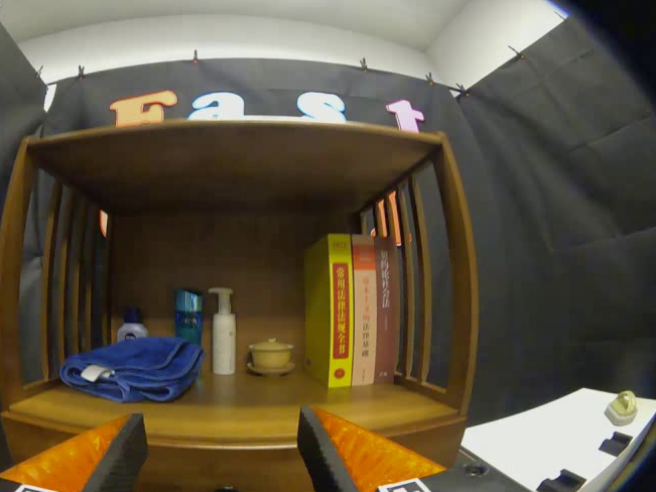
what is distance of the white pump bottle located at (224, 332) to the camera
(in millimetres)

583 mm

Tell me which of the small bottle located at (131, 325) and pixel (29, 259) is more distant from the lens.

pixel (29, 259)

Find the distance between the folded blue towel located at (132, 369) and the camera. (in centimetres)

35 cm

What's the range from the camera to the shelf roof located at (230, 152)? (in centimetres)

44 cm

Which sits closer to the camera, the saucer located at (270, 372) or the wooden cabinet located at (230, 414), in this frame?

the wooden cabinet

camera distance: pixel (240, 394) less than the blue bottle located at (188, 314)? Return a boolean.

true

